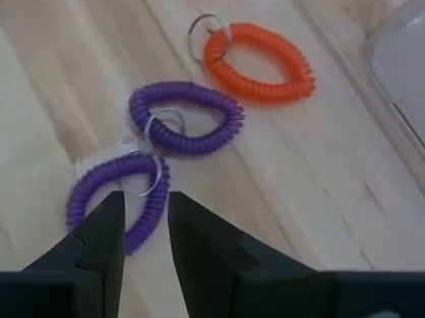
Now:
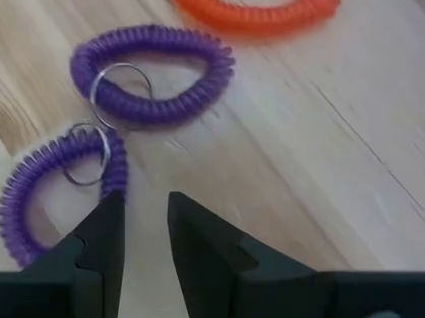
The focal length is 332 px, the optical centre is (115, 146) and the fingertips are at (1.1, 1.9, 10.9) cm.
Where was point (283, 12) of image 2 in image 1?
[278, 89]
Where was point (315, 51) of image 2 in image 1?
[296, 118]
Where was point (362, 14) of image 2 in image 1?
[327, 99]
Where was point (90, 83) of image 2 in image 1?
[146, 120]
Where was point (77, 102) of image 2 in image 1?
[129, 130]
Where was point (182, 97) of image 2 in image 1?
[208, 137]
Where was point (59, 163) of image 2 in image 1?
[116, 177]
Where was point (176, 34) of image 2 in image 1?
[207, 92]
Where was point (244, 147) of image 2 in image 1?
[243, 178]
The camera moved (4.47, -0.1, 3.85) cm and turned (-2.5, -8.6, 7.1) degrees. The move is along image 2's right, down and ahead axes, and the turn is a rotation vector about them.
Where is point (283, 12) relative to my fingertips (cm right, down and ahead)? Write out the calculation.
In image 1: (278, 89)
Lens distortion: small
With the camera's turn undone = (278, 89) rotated by (2.5, 8.6, -7.1) degrees = (337, 43)
Disparity in x = 337 - 283 = 54 px
Pixels from centre = 337 - 115 = 222 px
Depth = (focal length * move right - pixels from centre * move ahead) / disparity = (332 * 4.47 - 222 * 3.85) / 54 = (1484.04 - 854.7) / 54 = 629.34 / 54 = 11.7 cm
Right of the camera = (x - centre x) * depth / focal length = (283 - 115) * 11.7 / 332 = 5.9 cm
Down from the camera = (y - centre y) * depth / focal length = (12 - 146) * 11.7 / 332 = -4.7 cm
Offset = (right, down, depth) - fingertips = (5.9, -4.7, 11.7) - (1.1, 1.9, 10.9) = (4.8, -6.6, 0.8) cm
Would the fingertips close on that exact spot? no
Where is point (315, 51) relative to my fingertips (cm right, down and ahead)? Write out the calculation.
In image 1: (296, 118)
Lens distortion: small
With the camera's turn undone = (296, 118) rotated by (2.5, 8.6, -7.1) degrees = (362, 72)
Disparity in x = 362 - 315 = 47 px
Pixels from centre = 362 - 115 = 247 px
Depth = (focal length * move right - pixels from centre * move ahead) / disparity = (332 * 4.47 - 247 * 3.85) / 47 = (1484.04 - 950.95) / 47 = 533.09 / 47 = 11.3 cm
Right of the camera = (x - centre x) * depth / focal length = (315 - 115) * 11.3 / 332 = 6.8 cm
Down from the camera = (y - centre y) * depth / focal length = (51 - 146) * 11.3 / 332 = -3.2 cm
Offset = (right, down, depth) - fingertips = (6.8, -3.2, 11.3) - (1.1, 1.9, 10.9) = (5.7, -5.1, 0.4) cm
Would the fingertips close on that exact spot? no
